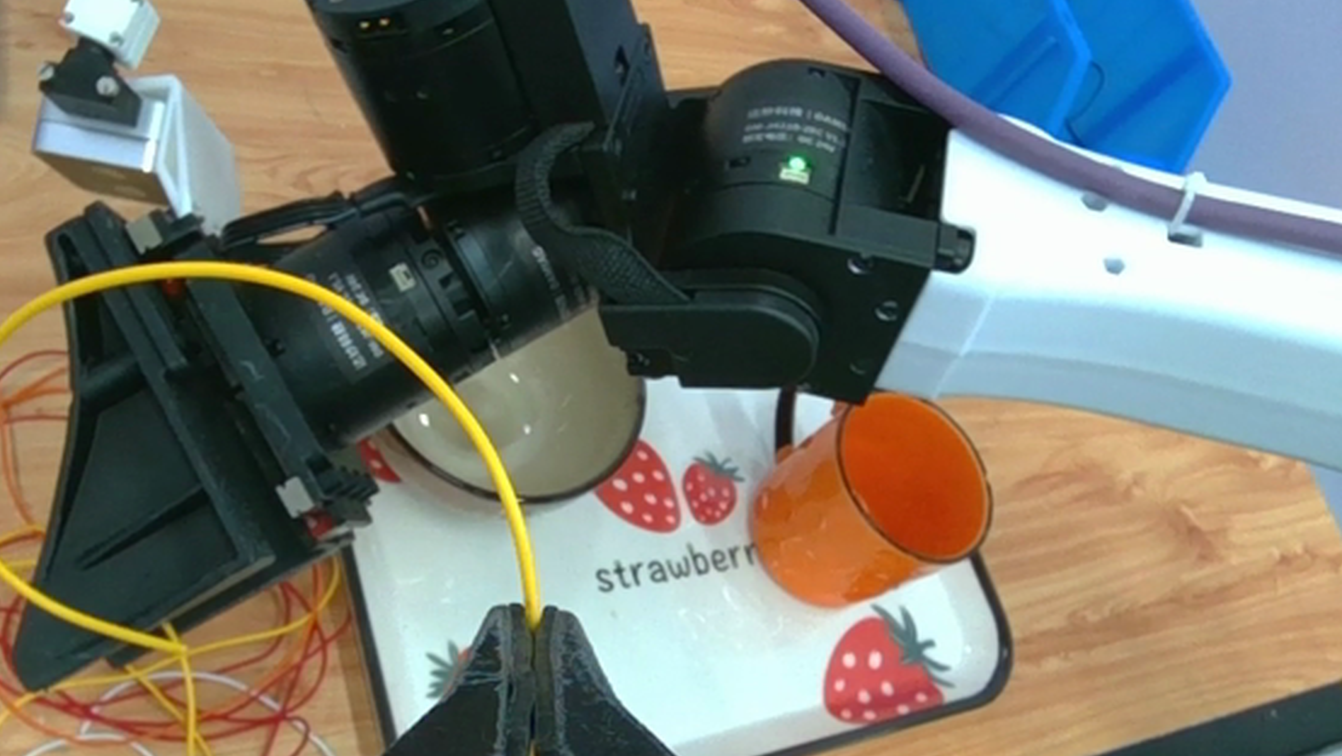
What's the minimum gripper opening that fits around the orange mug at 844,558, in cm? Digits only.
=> 11.5
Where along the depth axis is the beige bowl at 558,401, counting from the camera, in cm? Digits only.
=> 50.2
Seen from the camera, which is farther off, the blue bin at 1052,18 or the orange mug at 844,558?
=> blue bin
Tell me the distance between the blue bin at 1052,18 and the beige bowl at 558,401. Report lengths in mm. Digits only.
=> 448
